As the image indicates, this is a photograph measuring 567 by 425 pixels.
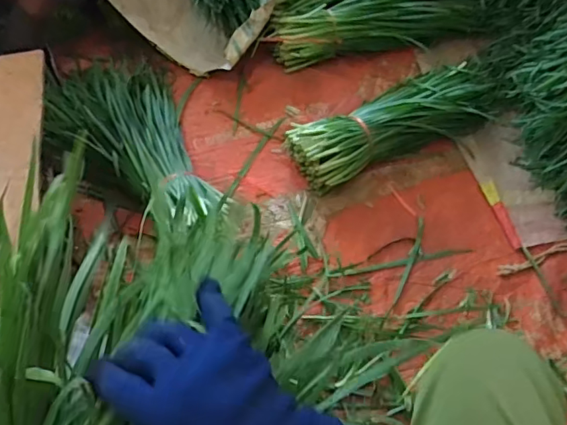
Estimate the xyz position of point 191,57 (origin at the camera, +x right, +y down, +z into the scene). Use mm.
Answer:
(-187, -315, 1075)

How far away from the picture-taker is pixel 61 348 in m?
0.33

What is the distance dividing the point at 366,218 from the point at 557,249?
0.32m

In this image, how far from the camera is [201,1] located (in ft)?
3.31

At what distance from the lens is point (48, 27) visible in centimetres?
94.8

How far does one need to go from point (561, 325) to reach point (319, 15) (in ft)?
2.34

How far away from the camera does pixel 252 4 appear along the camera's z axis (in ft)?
3.47

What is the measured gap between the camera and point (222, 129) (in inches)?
40.32

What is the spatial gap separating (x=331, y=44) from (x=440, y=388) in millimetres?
757

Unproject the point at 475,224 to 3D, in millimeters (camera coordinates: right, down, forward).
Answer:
(334, 22, 933)

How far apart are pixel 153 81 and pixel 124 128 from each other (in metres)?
0.14

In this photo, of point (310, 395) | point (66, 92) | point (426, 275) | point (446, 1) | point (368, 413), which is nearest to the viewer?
point (310, 395)

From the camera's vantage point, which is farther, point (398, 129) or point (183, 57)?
point (183, 57)

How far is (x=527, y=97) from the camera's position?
38.78 inches

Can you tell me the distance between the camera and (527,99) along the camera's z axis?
987 mm

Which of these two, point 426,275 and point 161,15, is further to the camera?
point 161,15

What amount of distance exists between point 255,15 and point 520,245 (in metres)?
0.64

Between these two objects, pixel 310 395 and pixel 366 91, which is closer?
pixel 310 395

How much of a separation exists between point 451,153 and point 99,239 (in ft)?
2.48

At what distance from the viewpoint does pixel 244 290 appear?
385mm

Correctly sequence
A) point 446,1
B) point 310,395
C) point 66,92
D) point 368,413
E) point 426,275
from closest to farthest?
point 310,395
point 368,413
point 426,275
point 66,92
point 446,1

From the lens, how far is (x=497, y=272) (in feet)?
2.93

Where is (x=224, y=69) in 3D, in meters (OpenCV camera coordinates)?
(-0.115, -0.278, 1.030)
